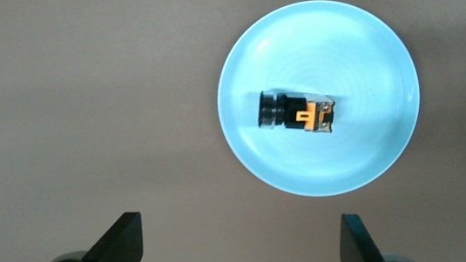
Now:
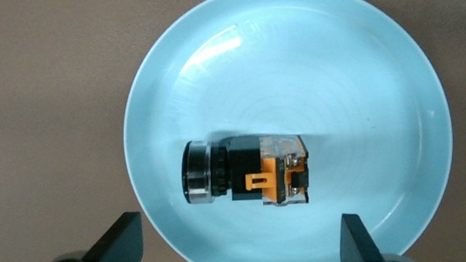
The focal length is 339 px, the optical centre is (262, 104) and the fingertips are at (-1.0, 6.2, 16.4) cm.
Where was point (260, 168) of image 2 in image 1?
[306, 108]
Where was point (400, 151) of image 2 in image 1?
[387, 111]
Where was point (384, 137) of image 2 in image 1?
[379, 101]
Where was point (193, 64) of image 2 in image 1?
[265, 45]
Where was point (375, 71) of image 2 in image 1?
[378, 61]
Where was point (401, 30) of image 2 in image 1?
[396, 37]
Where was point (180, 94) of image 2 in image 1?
[255, 62]
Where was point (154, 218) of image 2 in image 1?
[231, 140]
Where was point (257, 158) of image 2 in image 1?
[304, 103]
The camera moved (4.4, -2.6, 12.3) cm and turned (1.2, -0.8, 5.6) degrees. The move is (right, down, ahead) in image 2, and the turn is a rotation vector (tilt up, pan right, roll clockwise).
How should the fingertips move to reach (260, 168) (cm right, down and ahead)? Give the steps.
Same point in image 1: (306, 108)
Lens distortion: small
Corrected for the turn = (306, 108) rotated by (-1.2, 0.8, -5.6) degrees = (311, 111)
Parallax in y = 111 − 168 = -57 px
Pixels from centre = 111 − 104 = 7 px
Depth = (focal length × move down − pixels from centre × move ahead) ÷ parallax = (339 × (-2.6) − 7 × 12.3) ÷ (-57) = (-881.4 − 86.1) ÷ (-57) = -967.5 ÷ (-57) = 17.0 cm
Right of the camera = (x − centre x) × depth ÷ focal length = (260 − 262) × 17.0 ÷ 339 = -0.1 cm
Down from the camera = (y − centre y) × depth ÷ focal length = (168 − 104) × 17.0 ÷ 339 = 3.2 cm
Offset = (right, down, depth) − fingertips = (-0.1, 3.2, 17.0) − (-1.0, 6.2, 16.4) = (0.9, -3.0, 0.6) cm
Between the fingers? no
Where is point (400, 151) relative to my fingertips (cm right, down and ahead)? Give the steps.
Same point in image 1: (387, 111)
Lens distortion: small
Corrected for the turn = (387, 111) rotated by (-1.2, 0.8, -5.6) degrees = (393, 106)
Parallax in y = 106 − 151 = -45 px
Pixels from centre = 106 − 104 = 2 px
Depth = (focal length × move down − pixels from centre × move ahead) ÷ parallax = (339 × (-2.6) − 2 × 12.3) ÷ (-45) = (-881.4 − 24.6) ÷ (-45) = -906 ÷ (-45) = 20.1 cm
Right of the camera = (x − centre x) × depth ÷ focal length = (400 − 262) × 20.1 ÷ 339 = 8.2 cm
Down from the camera = (y − centre y) × depth ÷ focal length = (151 − 104) × 20.1 ÷ 339 = 2.8 cm
Offset = (right, down, depth) − fingertips = (8.2, 2.8, 20.1) − (-1.0, 6.2, 16.4) = (9.2, -3.4, 3.7) cm
Between the fingers? no
